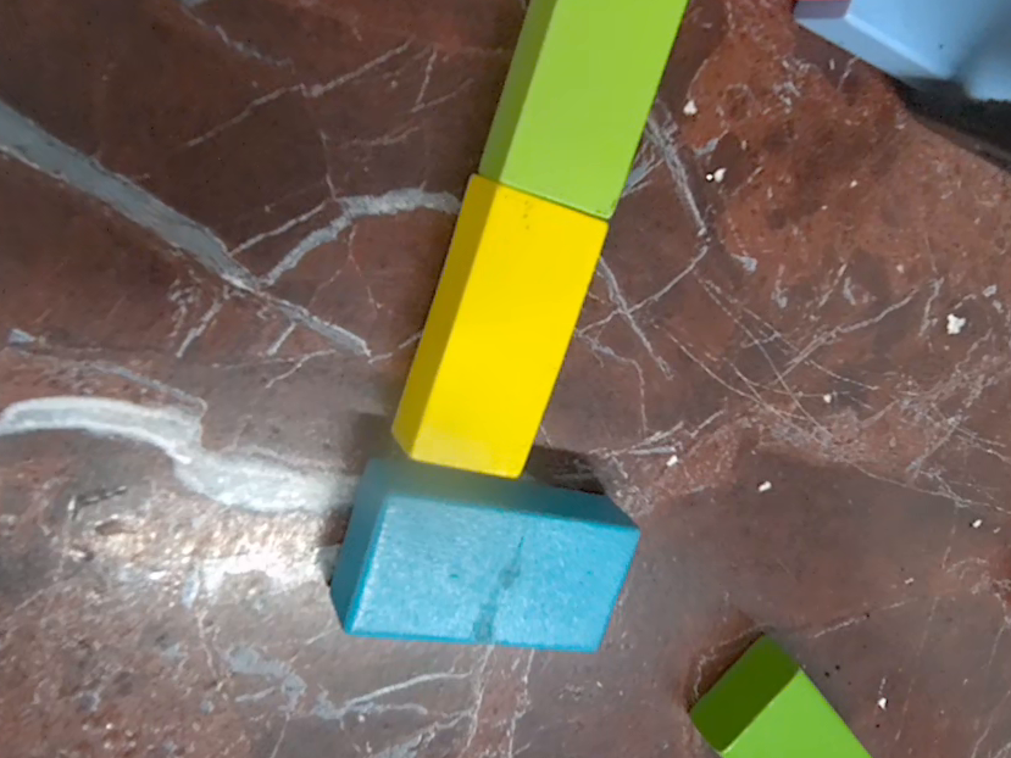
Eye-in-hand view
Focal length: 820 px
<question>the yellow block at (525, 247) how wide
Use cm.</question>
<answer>2.7 centimetres</answer>
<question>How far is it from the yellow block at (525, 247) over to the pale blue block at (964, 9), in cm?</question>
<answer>10.3 centimetres</answer>
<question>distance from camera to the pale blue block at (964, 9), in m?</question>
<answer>0.165 metres</answer>
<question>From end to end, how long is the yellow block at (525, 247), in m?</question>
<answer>0.049 metres</answer>
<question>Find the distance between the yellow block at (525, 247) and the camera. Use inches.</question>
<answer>5.8 inches</answer>
